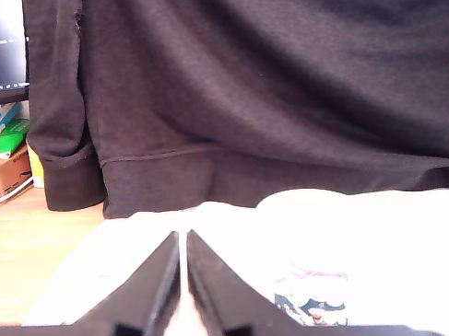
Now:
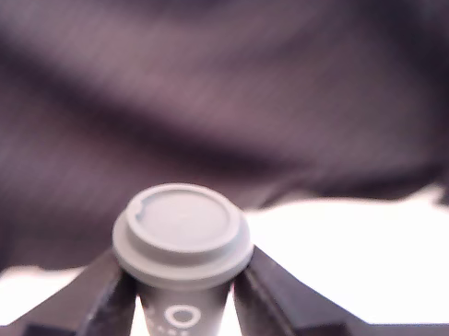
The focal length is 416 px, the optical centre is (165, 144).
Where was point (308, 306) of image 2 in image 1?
on the gripper
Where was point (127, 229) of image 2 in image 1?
moved
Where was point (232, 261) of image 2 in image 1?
moved
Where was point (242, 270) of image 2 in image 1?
on the gripper
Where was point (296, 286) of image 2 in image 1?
on the gripper
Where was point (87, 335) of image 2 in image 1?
on the gripper
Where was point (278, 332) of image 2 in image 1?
on the gripper
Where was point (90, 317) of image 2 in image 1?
on the gripper
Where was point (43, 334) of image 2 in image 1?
on the gripper
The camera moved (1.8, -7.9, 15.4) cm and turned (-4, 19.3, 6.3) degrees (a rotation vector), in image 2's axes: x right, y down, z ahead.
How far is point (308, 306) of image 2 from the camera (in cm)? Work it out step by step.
Same point in image 1: it moves with the camera, so can't triangulate
Depth by eye ≈ 8.4 cm
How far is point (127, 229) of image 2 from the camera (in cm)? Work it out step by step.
Same point in image 1: it moved, so can't triangulate
Depth by eye ≈ 10.2 cm
